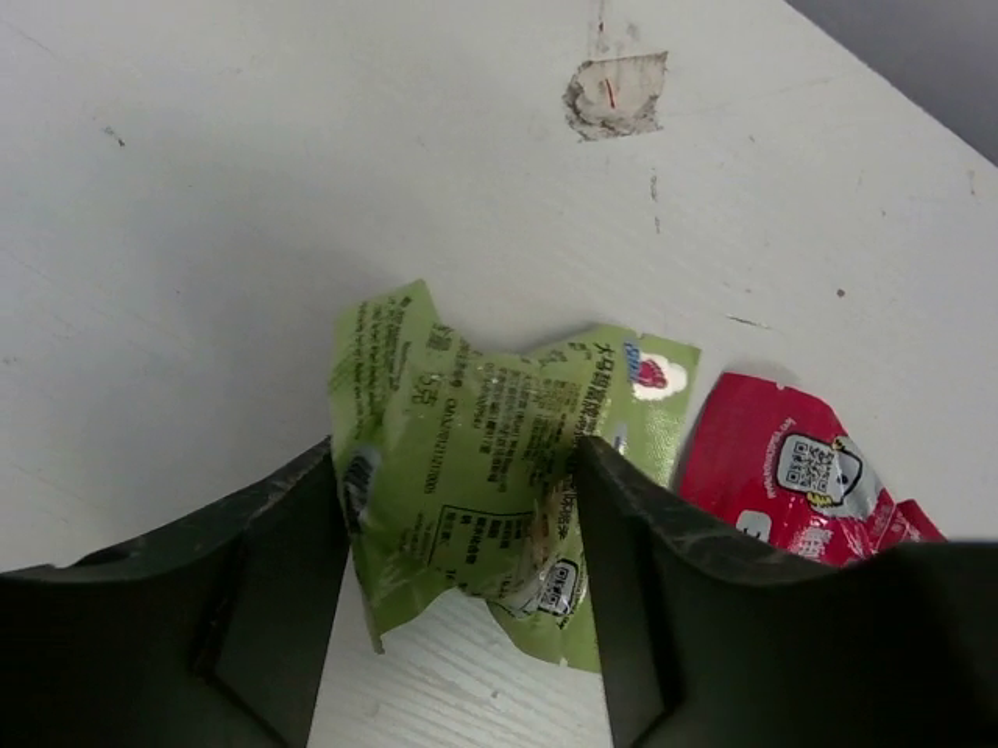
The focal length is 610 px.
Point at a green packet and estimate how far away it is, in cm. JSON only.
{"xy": [456, 435], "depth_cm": 11.4}
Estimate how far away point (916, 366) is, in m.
0.176
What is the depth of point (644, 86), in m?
0.160
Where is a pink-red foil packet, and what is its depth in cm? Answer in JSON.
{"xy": [774, 466], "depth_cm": 15.2}
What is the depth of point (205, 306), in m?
0.144
